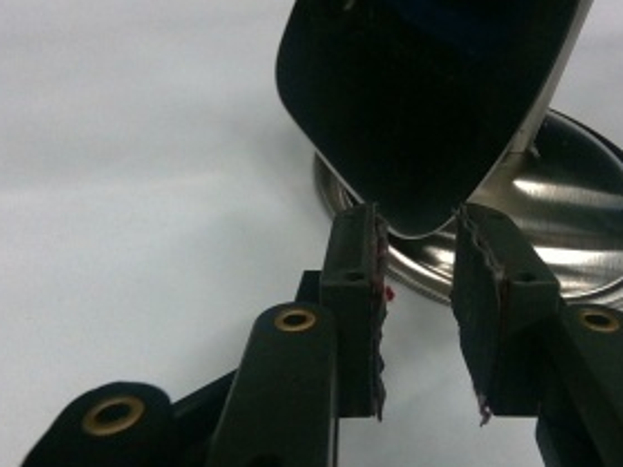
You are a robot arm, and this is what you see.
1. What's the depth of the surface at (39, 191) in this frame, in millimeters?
~185 mm
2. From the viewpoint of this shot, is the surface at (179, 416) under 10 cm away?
Yep
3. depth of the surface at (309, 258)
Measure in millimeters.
~167 mm
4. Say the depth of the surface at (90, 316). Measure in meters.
~0.148 m
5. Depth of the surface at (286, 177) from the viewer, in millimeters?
~196 mm
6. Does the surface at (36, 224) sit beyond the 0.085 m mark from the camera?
Yep
